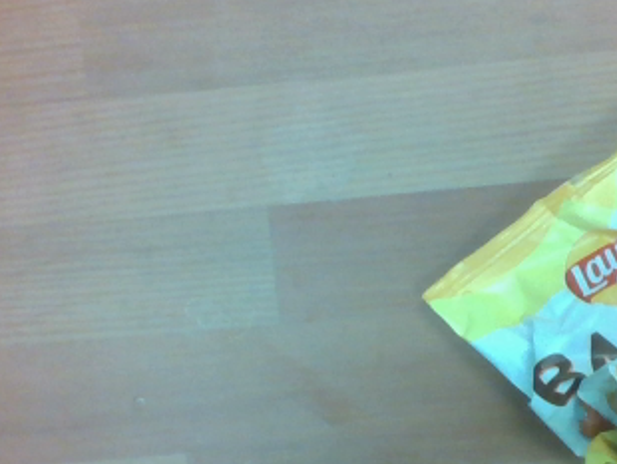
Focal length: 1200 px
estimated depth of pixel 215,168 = 42.6 cm
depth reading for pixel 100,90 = 43.1 cm
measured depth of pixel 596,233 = 39.9 cm
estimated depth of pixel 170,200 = 42.7 cm
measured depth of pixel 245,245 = 42.4 cm
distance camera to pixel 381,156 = 42.3 cm
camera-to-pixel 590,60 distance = 42.0 cm
